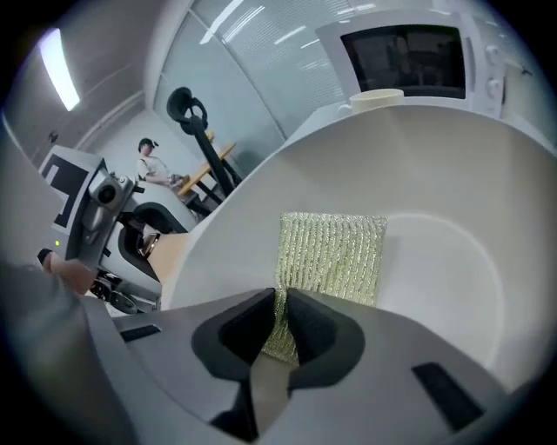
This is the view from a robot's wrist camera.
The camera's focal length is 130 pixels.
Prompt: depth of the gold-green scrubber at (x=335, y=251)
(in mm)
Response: about 112 millimetres

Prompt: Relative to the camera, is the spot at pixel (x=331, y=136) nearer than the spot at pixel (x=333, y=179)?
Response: yes

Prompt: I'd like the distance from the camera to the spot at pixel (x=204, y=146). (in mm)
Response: about 372 millimetres

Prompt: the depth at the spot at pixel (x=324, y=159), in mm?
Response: about 108 millimetres

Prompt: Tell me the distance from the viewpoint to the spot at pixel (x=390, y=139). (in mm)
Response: about 81 millimetres

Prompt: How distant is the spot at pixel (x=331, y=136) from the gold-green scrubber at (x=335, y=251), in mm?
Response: about 101 millimetres

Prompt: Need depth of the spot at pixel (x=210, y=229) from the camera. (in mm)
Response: about 97 millimetres

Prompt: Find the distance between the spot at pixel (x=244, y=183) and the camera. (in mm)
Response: about 107 millimetres

